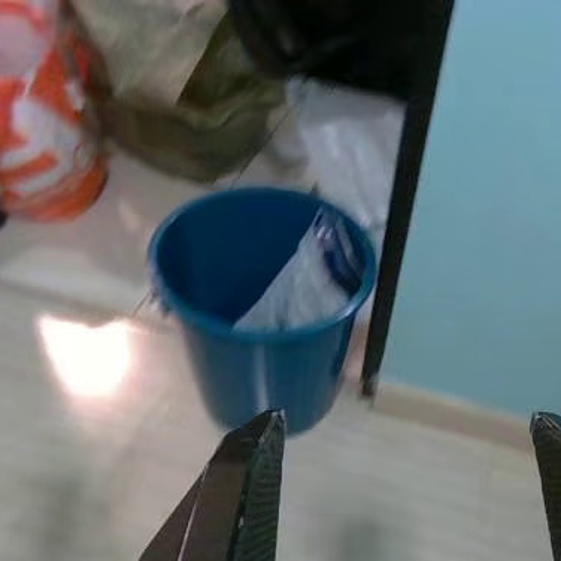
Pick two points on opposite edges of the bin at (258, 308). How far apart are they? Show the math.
True size ≈ 23.8 cm
Edges: (162, 301), (354, 315)
Apparent size = √((354 − 162)² + (315 − 301)²) = 193 px
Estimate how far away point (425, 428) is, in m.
0.984
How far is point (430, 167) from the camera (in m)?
0.670
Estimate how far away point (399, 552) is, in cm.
85.1
